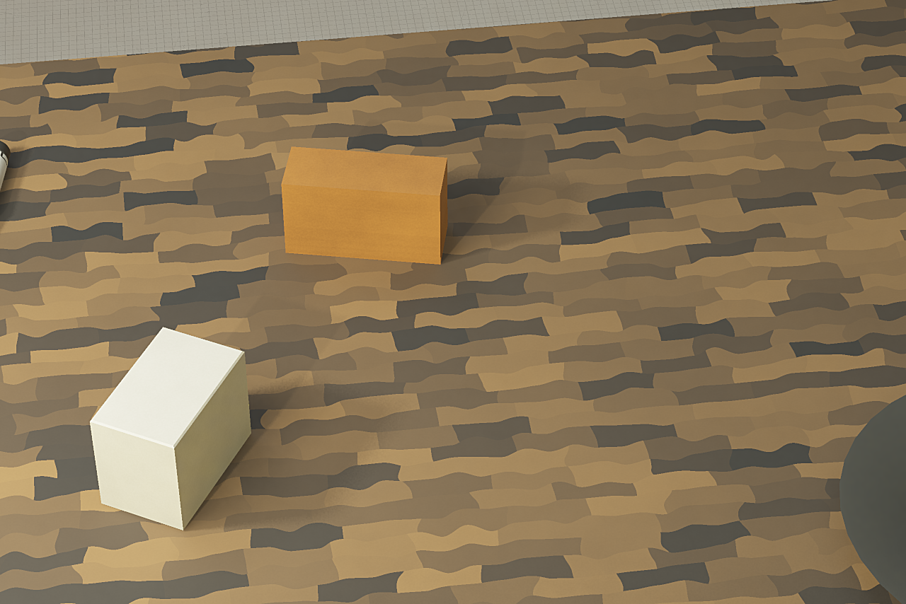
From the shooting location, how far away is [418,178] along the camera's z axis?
49.04 inches

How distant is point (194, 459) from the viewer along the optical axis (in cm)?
111.6

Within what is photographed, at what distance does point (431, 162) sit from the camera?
4.119 feet

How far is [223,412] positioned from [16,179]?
9.98 inches

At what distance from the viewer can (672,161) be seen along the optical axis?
132.9cm

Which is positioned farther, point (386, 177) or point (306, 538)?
point (386, 177)

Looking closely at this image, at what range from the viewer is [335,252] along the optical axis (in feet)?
4.162

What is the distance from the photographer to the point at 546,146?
4.394ft

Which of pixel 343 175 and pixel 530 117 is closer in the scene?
pixel 343 175

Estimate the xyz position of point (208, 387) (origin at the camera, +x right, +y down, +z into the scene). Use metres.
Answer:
(-0.111, 0.039, 1.119)

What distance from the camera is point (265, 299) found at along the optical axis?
124.6 cm

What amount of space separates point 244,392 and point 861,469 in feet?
0.949

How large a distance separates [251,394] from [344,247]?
0.362 feet

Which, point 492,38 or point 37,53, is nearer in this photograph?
point 492,38

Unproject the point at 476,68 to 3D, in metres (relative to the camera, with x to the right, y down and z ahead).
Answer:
(0.013, -0.132, 1.392)

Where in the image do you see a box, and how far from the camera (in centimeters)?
[171, 428], 109.9 centimeters

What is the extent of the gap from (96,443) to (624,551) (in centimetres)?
24.4

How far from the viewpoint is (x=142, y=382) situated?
44.16 inches
